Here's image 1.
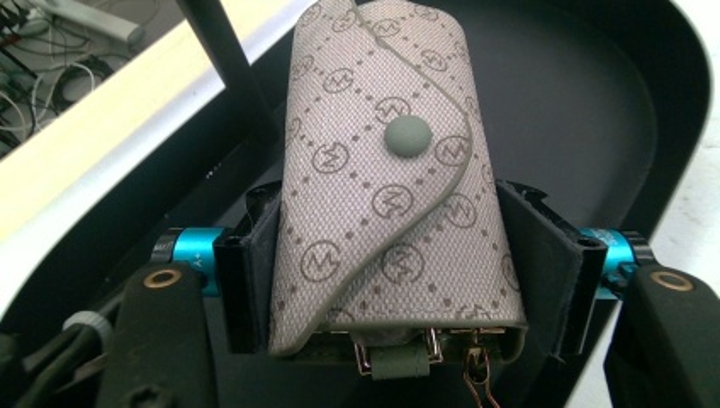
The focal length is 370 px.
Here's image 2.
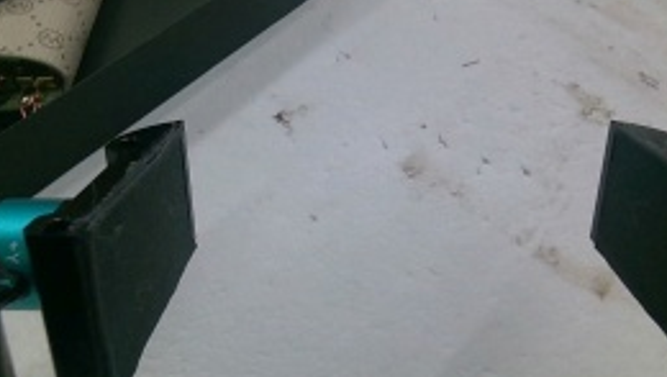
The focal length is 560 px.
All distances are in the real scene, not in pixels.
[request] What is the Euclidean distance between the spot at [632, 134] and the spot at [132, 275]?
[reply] 8.5 cm
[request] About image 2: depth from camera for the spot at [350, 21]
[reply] 23.4 cm
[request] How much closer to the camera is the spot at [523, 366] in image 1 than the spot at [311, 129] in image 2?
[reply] 8.1 cm
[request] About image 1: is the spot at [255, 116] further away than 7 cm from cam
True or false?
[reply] true
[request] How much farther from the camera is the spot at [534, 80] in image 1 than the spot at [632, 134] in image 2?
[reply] 6.9 cm
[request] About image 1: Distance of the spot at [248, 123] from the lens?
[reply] 15.4 cm
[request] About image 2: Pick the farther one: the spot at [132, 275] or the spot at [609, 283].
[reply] the spot at [609, 283]
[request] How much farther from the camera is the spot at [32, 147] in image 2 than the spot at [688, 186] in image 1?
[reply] 3.3 cm
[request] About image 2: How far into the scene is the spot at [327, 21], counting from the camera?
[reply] 23.4 cm
